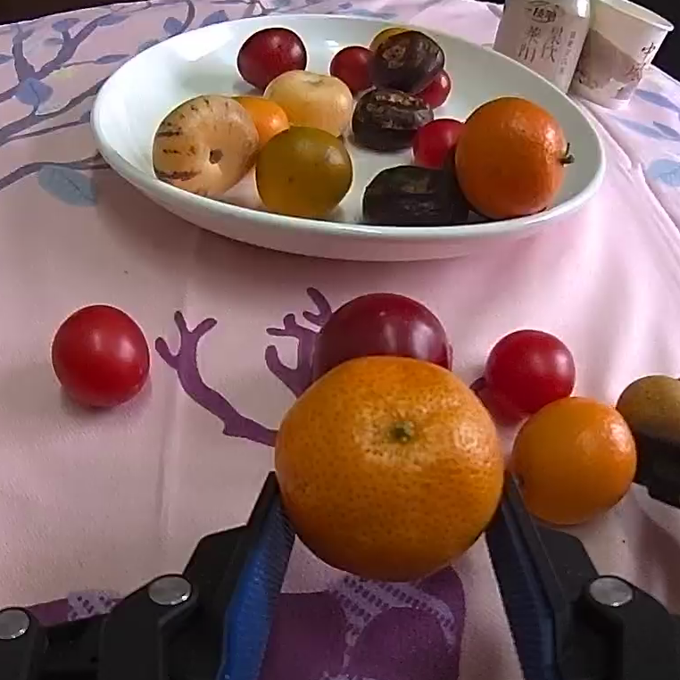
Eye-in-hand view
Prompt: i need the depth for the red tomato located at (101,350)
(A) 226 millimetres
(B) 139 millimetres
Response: B

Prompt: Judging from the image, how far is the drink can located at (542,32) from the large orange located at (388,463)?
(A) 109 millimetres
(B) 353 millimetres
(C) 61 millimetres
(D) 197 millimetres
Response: B

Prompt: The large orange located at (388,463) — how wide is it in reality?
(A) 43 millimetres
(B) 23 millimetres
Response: A

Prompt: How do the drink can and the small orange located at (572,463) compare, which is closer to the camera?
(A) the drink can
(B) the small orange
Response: B

